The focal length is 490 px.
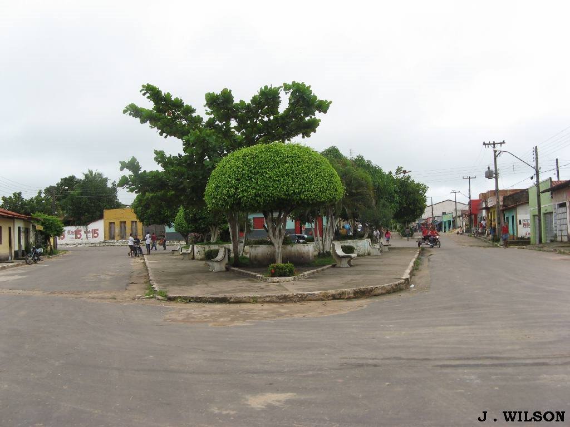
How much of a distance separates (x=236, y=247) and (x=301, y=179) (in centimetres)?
596

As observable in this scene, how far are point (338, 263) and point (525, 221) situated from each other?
31211mm

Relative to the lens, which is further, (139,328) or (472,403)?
(139,328)

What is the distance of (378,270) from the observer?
15992 millimetres

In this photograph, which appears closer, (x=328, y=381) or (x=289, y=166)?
(x=328, y=381)

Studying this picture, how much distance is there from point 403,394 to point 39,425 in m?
2.92

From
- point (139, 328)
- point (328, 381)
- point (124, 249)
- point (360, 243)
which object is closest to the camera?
point (328, 381)

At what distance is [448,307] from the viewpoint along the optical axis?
8.77 metres

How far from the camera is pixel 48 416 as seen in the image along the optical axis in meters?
3.89

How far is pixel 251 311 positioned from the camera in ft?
31.0

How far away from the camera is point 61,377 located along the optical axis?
4.92 meters

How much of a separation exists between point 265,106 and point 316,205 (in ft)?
14.9

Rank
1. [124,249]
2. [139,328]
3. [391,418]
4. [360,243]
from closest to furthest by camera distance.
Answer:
1. [391,418]
2. [139,328]
3. [360,243]
4. [124,249]

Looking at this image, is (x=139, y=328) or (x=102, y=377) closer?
(x=102, y=377)

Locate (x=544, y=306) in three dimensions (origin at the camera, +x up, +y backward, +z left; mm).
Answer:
(-1596, -8336, -4434)

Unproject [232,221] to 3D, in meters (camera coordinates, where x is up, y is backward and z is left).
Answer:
(-0.30, -18.23, 1.95)

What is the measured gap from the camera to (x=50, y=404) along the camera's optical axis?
4.15 metres

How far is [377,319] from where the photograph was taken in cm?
775

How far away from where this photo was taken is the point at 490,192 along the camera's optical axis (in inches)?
2303

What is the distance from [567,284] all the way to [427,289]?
3203 millimetres

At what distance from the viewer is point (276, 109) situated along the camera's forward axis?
17.5 m

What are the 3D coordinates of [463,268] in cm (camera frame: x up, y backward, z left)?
(-193, -1719, -631)

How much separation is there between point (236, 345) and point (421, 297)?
217 inches
